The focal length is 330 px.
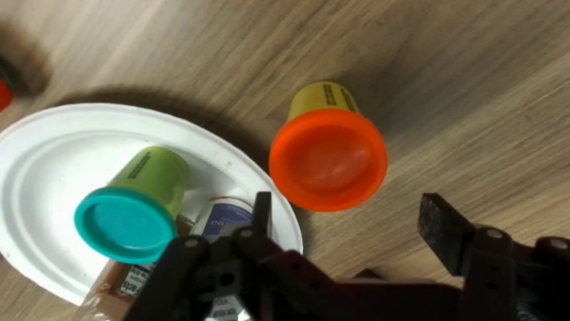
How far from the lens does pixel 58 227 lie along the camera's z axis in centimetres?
24.6

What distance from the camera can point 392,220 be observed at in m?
0.23

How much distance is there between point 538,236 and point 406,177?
0.11 metres

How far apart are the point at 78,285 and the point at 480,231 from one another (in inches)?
11.59

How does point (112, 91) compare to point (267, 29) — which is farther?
point (112, 91)

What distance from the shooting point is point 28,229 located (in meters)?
0.23

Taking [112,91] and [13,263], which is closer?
[112,91]

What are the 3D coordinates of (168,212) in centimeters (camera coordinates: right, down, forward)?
(-6.1, 2.6, 16.8)

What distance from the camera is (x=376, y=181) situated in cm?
14.2

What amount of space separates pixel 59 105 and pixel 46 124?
20 millimetres

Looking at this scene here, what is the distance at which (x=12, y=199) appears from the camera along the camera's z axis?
21.5 cm

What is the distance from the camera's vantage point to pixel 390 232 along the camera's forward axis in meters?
0.24

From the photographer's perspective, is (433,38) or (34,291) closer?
(433,38)

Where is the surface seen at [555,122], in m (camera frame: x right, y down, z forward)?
(0.150, -0.022, 0.182)

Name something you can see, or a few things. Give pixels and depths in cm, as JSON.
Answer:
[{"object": "orange-lidded jar", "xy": [328, 155], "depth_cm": 13.9}, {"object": "plate", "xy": [40, 195], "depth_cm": 22.6}]

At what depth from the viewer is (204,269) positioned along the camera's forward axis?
0.11m

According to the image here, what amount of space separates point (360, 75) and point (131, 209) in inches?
5.38

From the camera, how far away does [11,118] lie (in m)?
0.20
